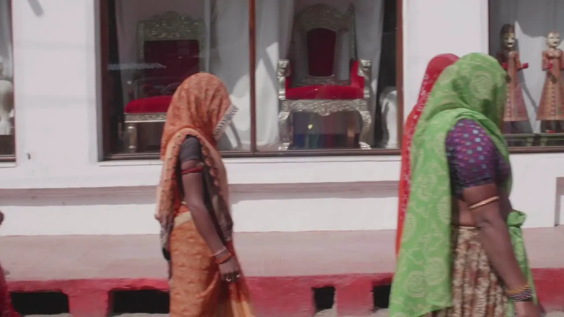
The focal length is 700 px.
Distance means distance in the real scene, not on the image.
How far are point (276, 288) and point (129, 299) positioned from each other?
1.13m

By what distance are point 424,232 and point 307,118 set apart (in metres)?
4.25

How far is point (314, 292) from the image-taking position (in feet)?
15.2

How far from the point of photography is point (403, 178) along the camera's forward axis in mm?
3215

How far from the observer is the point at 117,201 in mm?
6113

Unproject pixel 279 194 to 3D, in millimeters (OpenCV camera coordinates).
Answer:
(-21, 315, 6109)

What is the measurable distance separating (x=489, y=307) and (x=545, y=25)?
5.01 metres

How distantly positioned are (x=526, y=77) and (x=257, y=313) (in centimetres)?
384

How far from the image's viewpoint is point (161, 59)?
258 inches

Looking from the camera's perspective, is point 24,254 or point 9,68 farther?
point 9,68

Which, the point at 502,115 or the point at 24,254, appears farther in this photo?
the point at 24,254

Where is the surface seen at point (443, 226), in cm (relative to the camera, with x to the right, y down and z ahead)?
(55, 23, 236)

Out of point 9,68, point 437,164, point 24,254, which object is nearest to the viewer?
point 437,164

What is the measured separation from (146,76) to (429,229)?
4659 millimetres

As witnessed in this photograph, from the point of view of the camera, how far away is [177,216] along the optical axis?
10.2ft

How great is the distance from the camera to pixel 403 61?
626 cm

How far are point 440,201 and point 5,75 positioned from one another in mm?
5203

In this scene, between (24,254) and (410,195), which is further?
(24,254)

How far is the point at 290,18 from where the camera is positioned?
6.62 meters

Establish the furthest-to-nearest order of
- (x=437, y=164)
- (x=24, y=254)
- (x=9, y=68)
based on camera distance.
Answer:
(x=9, y=68)
(x=24, y=254)
(x=437, y=164)

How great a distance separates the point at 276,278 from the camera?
4512 millimetres

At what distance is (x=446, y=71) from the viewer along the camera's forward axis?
7.97ft

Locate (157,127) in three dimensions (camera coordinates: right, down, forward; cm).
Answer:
(-117, -29, 649)
